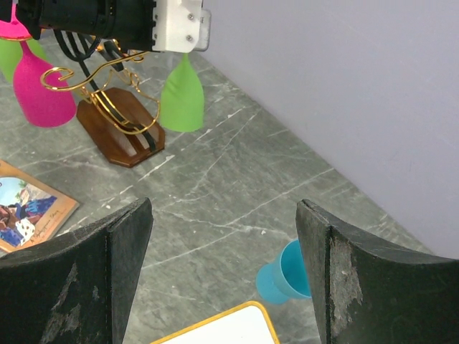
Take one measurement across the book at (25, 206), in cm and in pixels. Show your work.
Physical size: about 13.1 cm
Edge pixels: (3, 249), (39, 182)
Size in pixels = sqrt((39 - 3)^2 + (249 - 182)^2) = 76 px
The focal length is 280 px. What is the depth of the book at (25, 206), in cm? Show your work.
Distance = focal length * physical size / size in pixels = 280 * 13.1 / 76 = 48.3 cm
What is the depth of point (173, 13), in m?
0.273
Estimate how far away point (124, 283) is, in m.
0.108
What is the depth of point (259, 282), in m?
0.524
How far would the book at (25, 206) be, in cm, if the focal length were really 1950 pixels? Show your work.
Distance = focal length * physical size / size in pixels = 1950 * 13.1 / 76 = 336.1 cm
